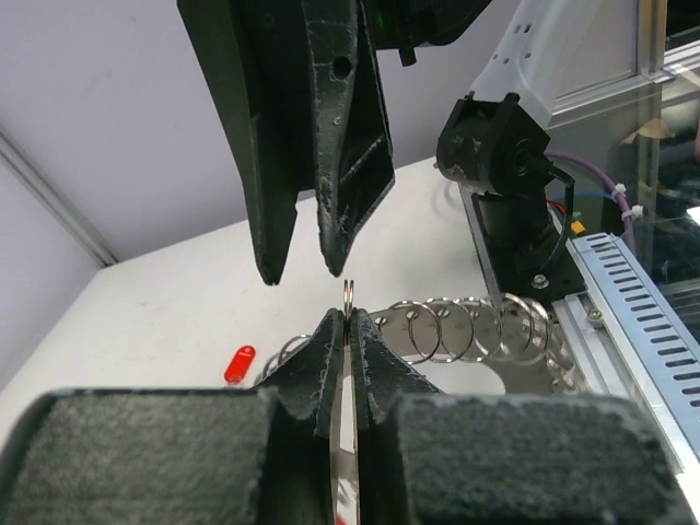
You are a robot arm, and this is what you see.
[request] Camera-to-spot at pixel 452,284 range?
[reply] 17.1 inches
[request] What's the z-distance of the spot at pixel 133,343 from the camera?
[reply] 23.0 inches
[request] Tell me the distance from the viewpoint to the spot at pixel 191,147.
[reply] 28.9 inches
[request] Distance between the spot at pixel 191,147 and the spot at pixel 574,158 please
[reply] 23.3 inches
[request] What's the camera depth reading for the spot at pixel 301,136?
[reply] 8.3 inches
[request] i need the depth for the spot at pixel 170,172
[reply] 30.2 inches
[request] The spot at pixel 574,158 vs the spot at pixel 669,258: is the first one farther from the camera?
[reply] yep
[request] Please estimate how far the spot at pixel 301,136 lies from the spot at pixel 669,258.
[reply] 13.3 inches
